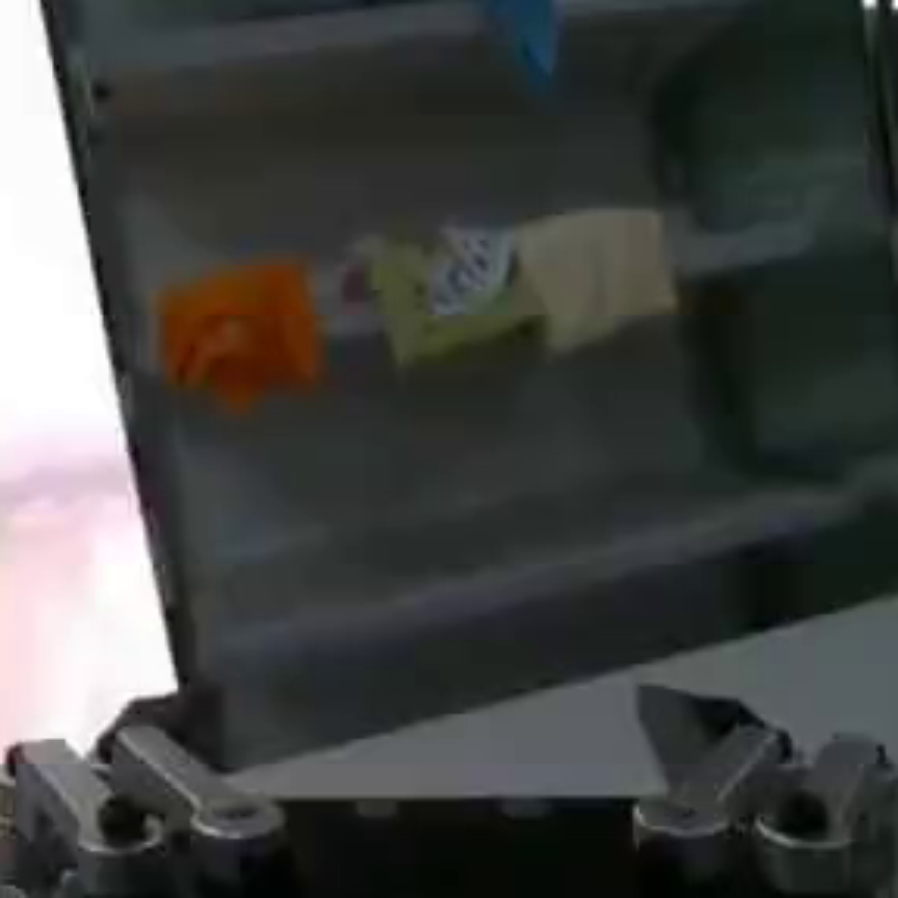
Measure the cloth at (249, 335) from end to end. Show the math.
Actual size ≈ 18.3 cm
Endpoints: (164, 362), (316, 314)
Apparent size = √((316 − 164)² + (362 − 314)²) = 159 px
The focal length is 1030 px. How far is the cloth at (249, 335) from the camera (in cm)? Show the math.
Depth = focal length × actual size / apparent size = 1030 × 18.3 / 159 = 118.5 cm
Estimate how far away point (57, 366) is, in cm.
170.7
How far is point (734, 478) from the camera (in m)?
1.552
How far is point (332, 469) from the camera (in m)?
1.596
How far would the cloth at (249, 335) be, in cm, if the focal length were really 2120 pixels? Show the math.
Depth = focal length × actual size / apparent size = 2120 × 18.3 / 159 = 244.0 cm
